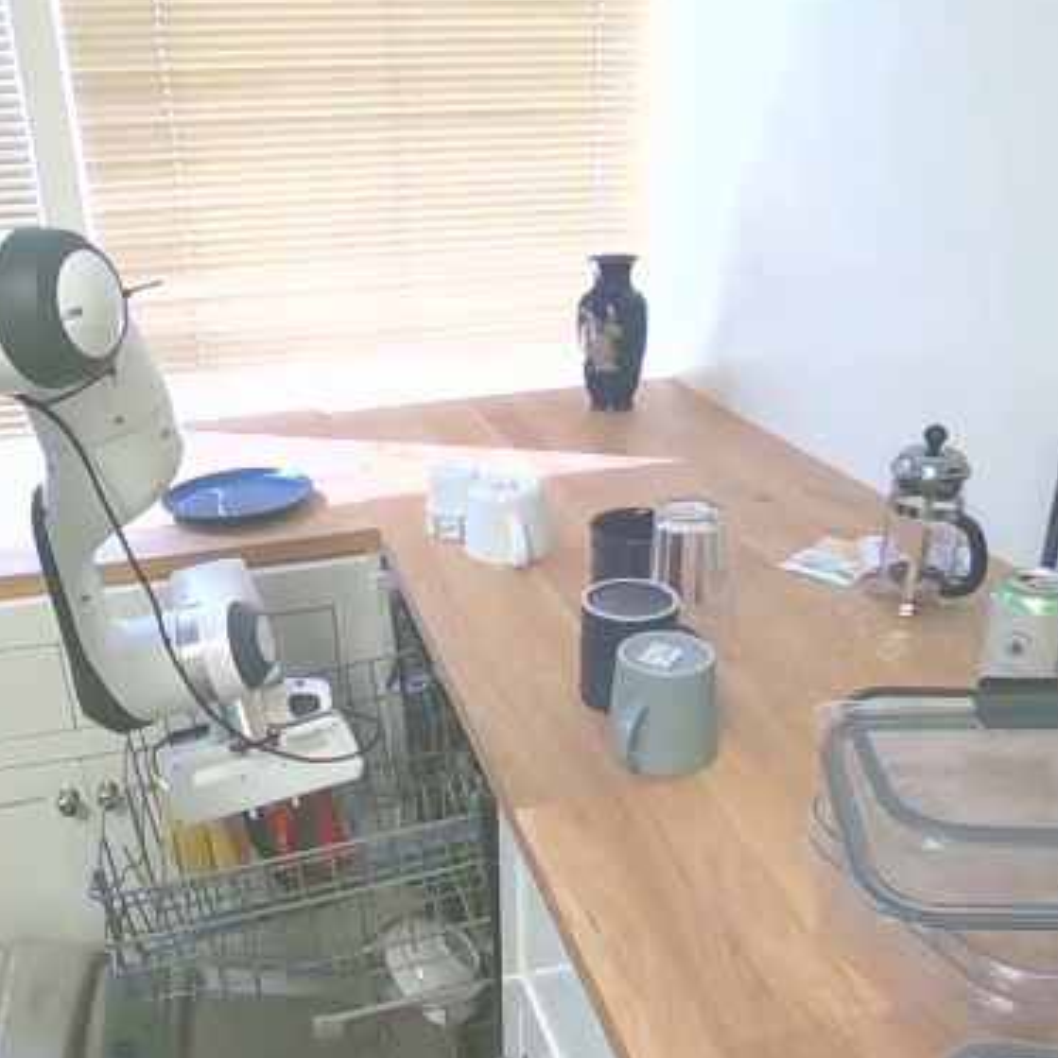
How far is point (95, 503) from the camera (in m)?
0.88
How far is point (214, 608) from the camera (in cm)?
100.9
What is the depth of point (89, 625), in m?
0.96
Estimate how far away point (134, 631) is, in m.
1.01
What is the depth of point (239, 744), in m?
1.11
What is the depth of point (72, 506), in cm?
88.3
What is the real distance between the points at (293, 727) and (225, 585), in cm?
16.4
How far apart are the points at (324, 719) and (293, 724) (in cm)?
3.2
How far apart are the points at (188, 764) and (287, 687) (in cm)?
12.6
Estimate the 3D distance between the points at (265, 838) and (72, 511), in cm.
42.6
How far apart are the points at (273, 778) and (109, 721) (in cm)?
19.7
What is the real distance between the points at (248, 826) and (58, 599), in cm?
33.4
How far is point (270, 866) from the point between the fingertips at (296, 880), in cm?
3.5
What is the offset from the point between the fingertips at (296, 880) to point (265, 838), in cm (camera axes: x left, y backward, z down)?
3.0, 1.9, -4.9
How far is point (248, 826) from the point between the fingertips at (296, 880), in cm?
8.0
